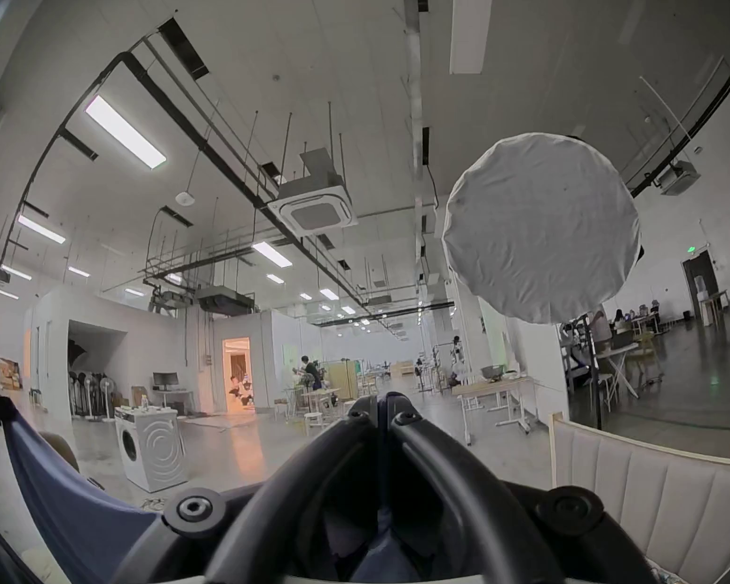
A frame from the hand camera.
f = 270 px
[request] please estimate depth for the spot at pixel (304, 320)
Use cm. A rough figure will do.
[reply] Depth: 841 cm.
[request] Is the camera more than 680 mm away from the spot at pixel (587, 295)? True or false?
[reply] True
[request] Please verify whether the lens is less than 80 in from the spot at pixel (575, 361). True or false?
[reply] False
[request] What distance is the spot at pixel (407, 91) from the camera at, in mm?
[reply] It's about 3642 mm away.
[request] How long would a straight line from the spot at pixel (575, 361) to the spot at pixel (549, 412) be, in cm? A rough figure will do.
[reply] My estimate is 251 cm.
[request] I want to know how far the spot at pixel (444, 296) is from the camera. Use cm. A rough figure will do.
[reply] Its depth is about 811 cm.
